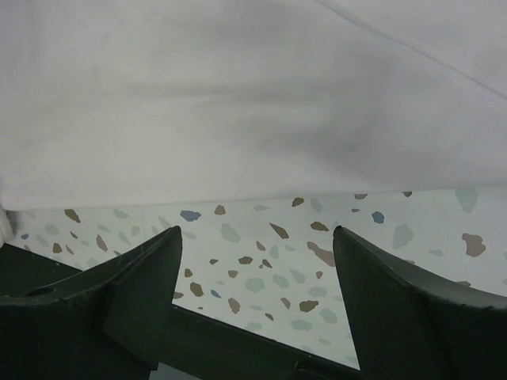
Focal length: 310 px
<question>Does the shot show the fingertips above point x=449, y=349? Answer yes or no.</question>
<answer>Yes.</answer>
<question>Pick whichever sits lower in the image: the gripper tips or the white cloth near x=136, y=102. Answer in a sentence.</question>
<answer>The gripper tips are lower in the image.</answer>
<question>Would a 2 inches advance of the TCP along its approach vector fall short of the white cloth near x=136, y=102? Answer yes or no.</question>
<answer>Yes</answer>
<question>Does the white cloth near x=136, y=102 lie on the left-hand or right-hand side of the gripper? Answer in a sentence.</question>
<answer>The answer is left.</answer>
